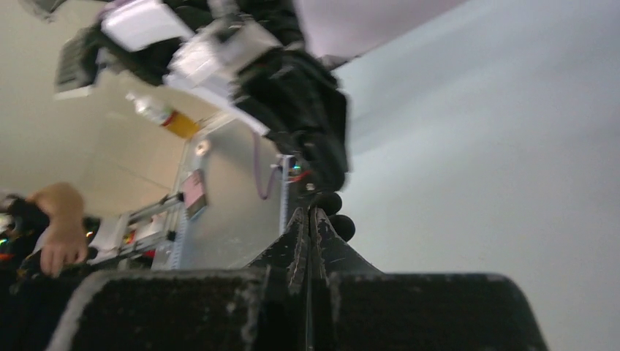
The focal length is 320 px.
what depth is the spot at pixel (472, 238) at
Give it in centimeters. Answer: 44.1 cm.
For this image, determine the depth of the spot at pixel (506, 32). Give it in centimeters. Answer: 55.7 cm.
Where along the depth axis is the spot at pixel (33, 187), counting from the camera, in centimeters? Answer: 166.7 cm.
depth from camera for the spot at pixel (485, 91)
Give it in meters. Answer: 0.529 m.
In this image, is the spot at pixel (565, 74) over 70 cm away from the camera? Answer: No.
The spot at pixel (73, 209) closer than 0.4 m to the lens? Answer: No.
